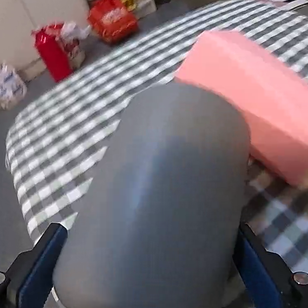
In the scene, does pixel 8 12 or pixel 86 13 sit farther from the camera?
pixel 86 13

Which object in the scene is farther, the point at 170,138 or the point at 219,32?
the point at 219,32

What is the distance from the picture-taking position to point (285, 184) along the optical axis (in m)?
0.142

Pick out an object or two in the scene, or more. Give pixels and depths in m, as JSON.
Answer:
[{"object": "pink box", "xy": [258, 101], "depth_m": 0.125}, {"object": "grey cup", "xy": [159, 208], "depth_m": 0.083}]

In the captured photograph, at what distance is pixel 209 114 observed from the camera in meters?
0.103

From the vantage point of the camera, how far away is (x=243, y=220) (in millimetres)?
136

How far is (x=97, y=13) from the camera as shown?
4.432 ft

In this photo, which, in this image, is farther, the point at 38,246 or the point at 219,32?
the point at 219,32

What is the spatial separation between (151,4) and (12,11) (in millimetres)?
1003

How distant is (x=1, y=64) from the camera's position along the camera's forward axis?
4.258 feet

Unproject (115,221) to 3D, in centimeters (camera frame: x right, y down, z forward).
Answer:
(-1.3, 2.3, 8.2)

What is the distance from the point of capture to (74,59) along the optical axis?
1.347m

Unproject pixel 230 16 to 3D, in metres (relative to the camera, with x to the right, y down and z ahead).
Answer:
(0.103, -0.182, 0.291)

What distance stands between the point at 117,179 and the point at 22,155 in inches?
6.77

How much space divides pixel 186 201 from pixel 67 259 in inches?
1.85

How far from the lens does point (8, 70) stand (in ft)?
4.177

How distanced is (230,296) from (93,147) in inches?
5.84

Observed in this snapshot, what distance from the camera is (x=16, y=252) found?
0.747 meters
